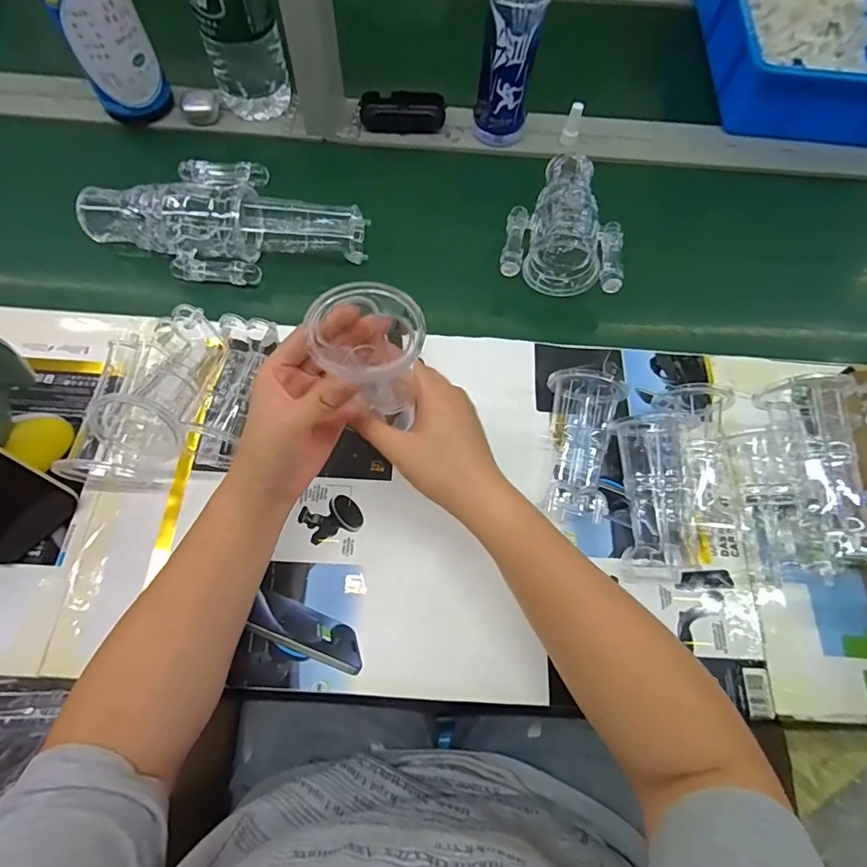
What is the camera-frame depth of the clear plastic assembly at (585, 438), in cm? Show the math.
Opposite edges: (594, 369), (591, 521)
Actual size across the view ≈ 14.0 cm
Apparent size = √((594 − 591)² + (521 − 369)²) = 152 px
Focal length ≈ 480 px
Distance from the camera = focal length × actual size ÷ apparent size = 480 × 14.0 ÷ 152 = 44.2 cm
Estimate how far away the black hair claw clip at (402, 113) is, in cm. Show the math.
Opposite edges: (359, 113), (445, 112)
Actual size across the view ≈ 11.5 cm
Apparent size = √((445 − 359)² + (113 − 112)²) = 86 px
Distance from the camera = focal length × actual size ÷ apparent size = 480 × 11.5 ÷ 86 = 64.2 cm
